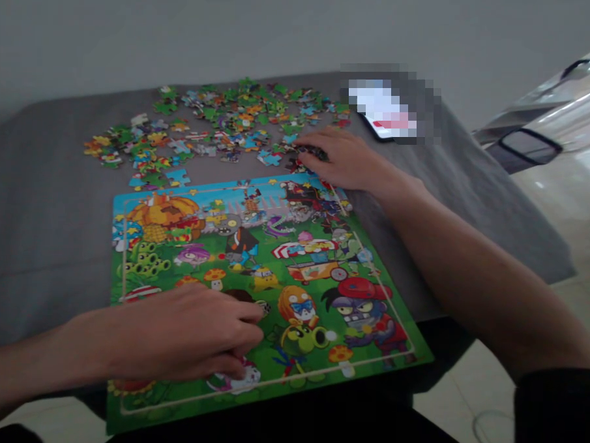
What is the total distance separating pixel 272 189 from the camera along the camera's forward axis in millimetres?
280

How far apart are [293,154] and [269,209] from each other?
126mm

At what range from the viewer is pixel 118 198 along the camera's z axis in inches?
9.00

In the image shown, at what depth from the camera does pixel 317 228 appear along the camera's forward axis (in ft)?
0.880

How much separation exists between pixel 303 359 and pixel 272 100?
463 millimetres

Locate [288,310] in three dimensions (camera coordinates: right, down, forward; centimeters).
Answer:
(-0.8, 12.2, 22.0)

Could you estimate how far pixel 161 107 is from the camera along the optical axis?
0.289m

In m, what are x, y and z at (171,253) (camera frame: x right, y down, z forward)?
(-0.139, 0.049, 0.216)

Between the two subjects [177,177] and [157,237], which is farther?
[177,177]

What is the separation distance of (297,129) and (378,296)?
0.323 meters

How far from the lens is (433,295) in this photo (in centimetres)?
25.4

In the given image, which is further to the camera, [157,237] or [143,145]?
[143,145]

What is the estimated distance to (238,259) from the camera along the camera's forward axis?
0.231 meters

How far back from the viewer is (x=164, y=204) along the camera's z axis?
9.36 inches

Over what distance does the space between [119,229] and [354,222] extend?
0.935ft

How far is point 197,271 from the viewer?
8.48 inches

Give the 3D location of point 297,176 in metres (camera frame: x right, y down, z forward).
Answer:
(0.001, -0.083, 0.297)

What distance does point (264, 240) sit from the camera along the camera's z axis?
24.7 cm

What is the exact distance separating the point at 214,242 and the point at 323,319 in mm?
158

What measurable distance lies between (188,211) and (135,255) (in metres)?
0.089

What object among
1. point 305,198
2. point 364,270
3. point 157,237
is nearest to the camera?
point 157,237

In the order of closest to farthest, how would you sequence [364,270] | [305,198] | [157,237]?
1. [157,237]
2. [364,270]
3. [305,198]
